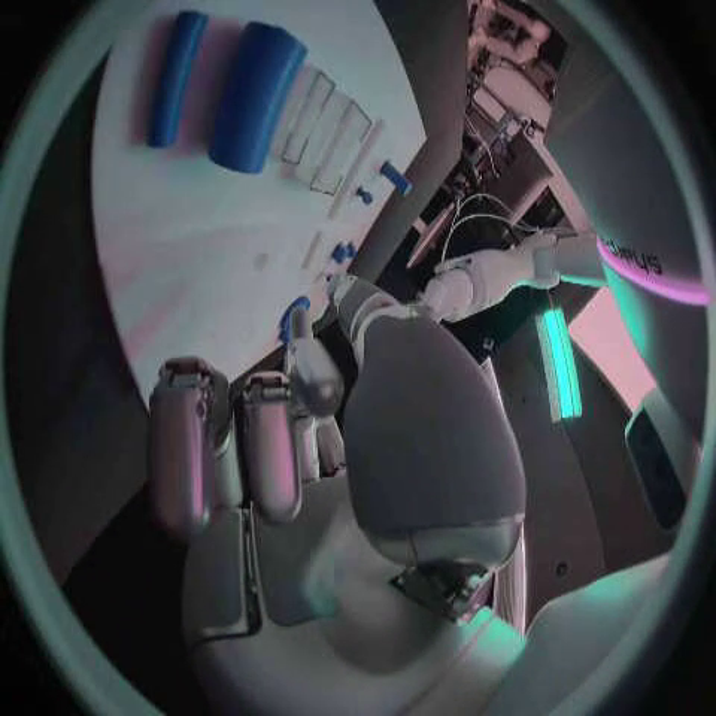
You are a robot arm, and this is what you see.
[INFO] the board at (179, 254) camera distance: 3.9 inches
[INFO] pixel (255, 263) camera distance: 6.9 inches
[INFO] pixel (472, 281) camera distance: 15.0 inches
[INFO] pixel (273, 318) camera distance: 11.2 inches
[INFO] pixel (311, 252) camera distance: 9.8 inches
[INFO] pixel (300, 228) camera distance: 7.7 inches
